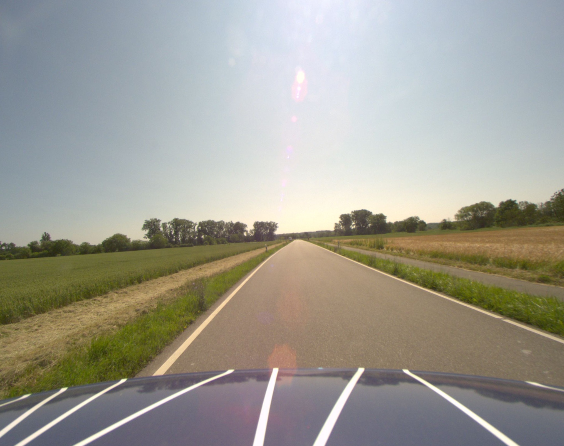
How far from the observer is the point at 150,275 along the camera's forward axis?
15983 mm

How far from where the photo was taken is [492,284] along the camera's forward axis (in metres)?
8.87

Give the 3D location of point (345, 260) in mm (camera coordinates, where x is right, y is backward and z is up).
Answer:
(4170, -16752, -2530)

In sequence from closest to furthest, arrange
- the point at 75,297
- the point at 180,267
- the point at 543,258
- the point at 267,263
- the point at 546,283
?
the point at 546,283 < the point at 543,258 < the point at 75,297 < the point at 267,263 < the point at 180,267

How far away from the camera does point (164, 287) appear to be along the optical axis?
1286 cm

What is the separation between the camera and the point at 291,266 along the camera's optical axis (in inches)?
559

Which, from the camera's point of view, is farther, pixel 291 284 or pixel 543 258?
pixel 543 258

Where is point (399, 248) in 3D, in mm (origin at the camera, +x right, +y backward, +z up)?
(9958, -21594, -2239)

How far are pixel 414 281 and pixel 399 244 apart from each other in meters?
18.9

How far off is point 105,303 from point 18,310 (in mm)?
2564

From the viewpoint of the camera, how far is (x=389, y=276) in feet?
33.4

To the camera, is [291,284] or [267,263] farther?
[267,263]

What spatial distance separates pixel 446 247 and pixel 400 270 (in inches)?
484

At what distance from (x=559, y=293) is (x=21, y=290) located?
70.5ft

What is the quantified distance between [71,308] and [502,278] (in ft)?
55.2

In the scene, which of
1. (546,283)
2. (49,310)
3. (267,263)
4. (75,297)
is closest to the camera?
(546,283)

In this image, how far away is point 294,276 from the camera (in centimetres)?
1051

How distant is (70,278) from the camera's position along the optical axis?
16.5 metres

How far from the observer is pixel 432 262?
573 inches

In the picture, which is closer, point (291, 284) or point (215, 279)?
point (291, 284)

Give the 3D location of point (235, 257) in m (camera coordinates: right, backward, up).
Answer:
(-5.91, -32.01, -4.52)

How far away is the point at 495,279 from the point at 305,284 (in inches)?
282

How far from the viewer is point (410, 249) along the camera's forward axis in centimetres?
1967
